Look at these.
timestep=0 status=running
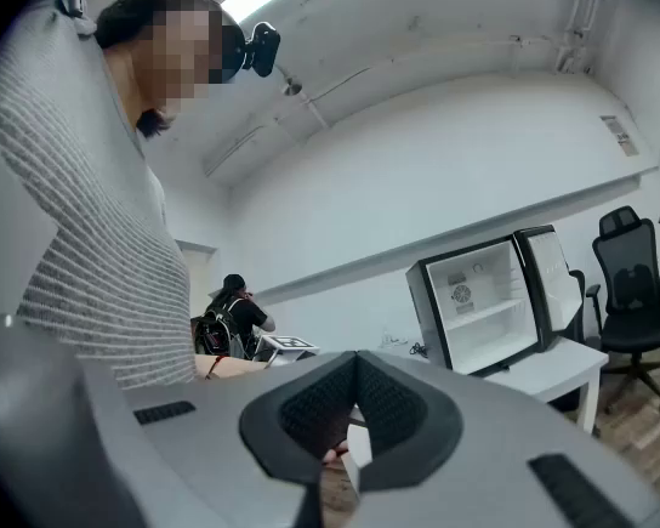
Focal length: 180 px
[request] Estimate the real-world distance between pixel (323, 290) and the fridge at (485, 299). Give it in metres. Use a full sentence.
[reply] Going straight from pixel (323, 290) to the fridge at (485, 299) covers 1.28 meters.
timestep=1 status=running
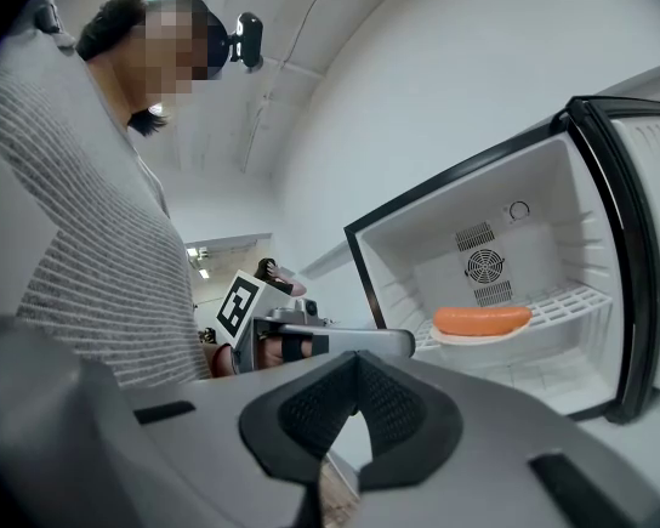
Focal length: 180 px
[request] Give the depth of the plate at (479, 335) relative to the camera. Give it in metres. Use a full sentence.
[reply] Looking through the camera, the plate at (479, 335) is about 0.21 meters away.
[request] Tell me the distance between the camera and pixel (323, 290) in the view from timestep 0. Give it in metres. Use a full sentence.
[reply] Pixel (323, 290) in the view from timestep 0 sits 1.68 meters from the camera.
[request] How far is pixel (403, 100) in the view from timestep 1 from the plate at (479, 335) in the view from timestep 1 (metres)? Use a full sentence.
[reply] The actual distance between pixel (403, 100) in the view from timestep 1 and the plate at (479, 335) in the view from timestep 1 is close to 1.27 meters.
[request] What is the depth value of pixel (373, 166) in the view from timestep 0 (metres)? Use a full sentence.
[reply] From the lens, pixel (373, 166) in the view from timestep 0 is about 1.49 meters away.
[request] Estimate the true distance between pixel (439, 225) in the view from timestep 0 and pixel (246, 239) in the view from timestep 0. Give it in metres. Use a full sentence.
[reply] The vector from pixel (439, 225) in the view from timestep 0 to pixel (246, 239) in the view from timestep 0 has a length of 2.02 meters.
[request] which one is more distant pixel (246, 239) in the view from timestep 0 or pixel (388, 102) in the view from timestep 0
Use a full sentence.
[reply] Comparing how far pixel (246, 239) in the view from timestep 0 and pixel (388, 102) in the view from timestep 0 are from the camera, the farther is pixel (246, 239) in the view from timestep 0.
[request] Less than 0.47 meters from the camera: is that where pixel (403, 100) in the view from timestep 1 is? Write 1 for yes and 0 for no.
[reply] 0
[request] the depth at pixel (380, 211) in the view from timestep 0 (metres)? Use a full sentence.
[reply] In camera coordinates, pixel (380, 211) in the view from timestep 0 has a depth of 1.42 meters.
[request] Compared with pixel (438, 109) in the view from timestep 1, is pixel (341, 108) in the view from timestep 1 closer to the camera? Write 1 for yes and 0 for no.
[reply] 0
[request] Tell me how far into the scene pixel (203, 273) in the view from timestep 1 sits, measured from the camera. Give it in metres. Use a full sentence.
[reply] Pixel (203, 273) in the view from timestep 1 is at a depth of 3.74 meters.
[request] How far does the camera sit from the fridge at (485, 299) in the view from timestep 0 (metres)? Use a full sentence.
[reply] The distance from the camera to the fridge at (485, 299) in the view from timestep 0 comes out to 0.65 meters.
